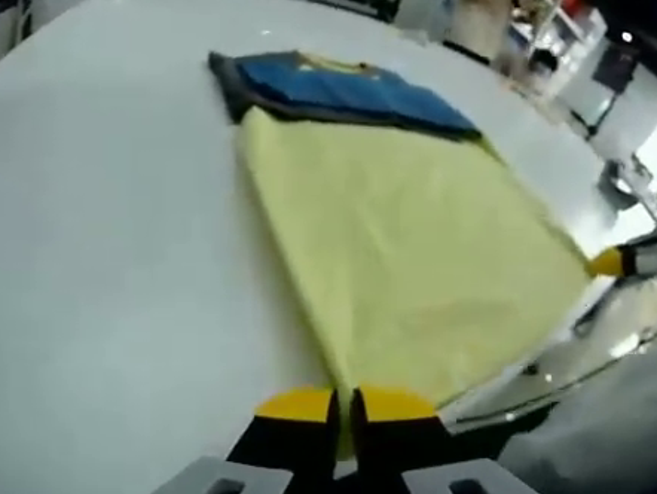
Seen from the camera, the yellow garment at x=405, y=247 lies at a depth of 0.21 m.
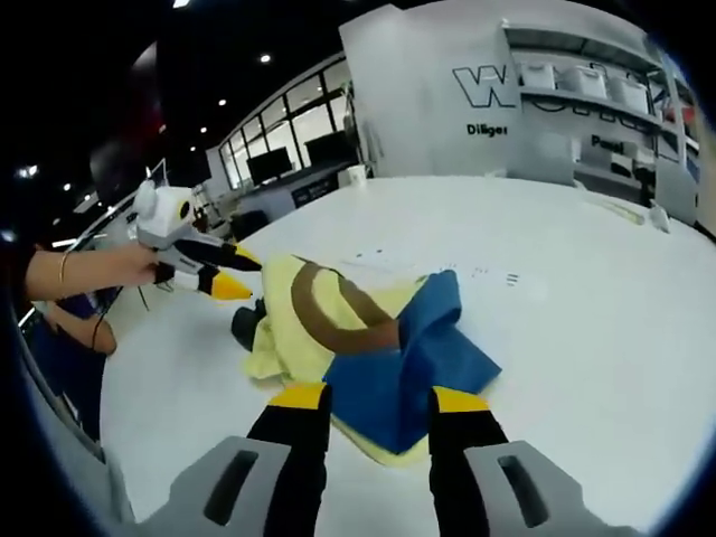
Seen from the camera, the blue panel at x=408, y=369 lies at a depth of 0.17 m.
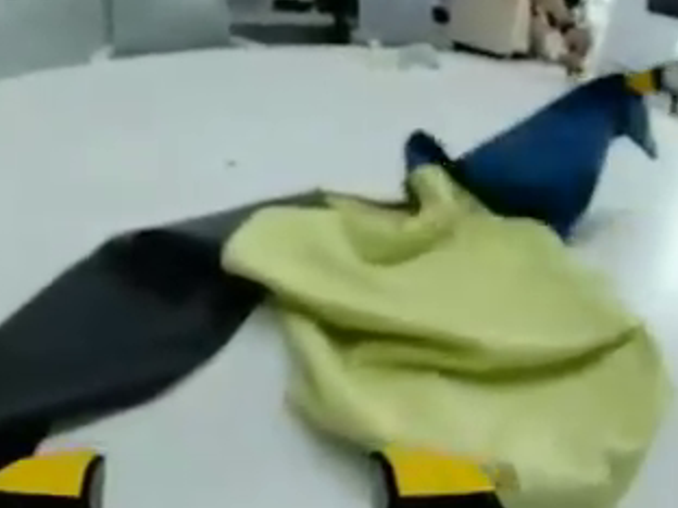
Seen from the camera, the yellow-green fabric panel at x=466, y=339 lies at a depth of 0.26 m.
